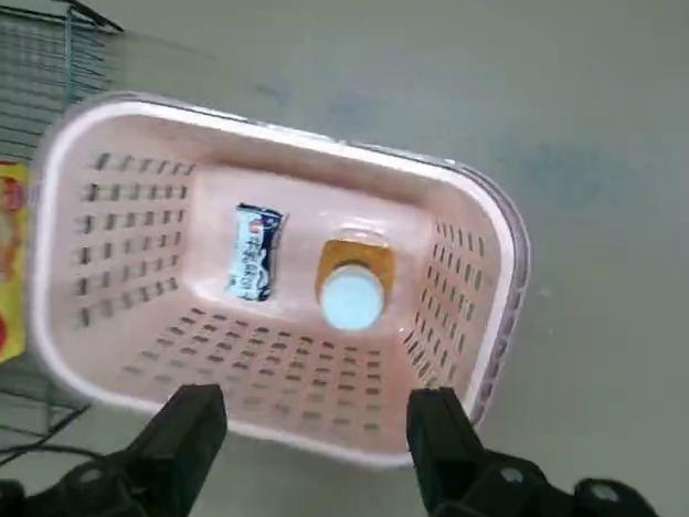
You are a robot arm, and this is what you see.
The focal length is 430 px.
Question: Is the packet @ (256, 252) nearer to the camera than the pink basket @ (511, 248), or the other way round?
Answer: the pink basket

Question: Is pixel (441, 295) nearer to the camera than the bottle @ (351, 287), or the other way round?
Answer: the bottle @ (351, 287)

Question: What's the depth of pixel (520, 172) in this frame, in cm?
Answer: about 40.2 cm

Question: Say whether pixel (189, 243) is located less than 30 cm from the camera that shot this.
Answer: no

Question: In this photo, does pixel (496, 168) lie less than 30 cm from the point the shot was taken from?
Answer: no

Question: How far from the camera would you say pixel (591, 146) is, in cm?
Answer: about 39.5 cm

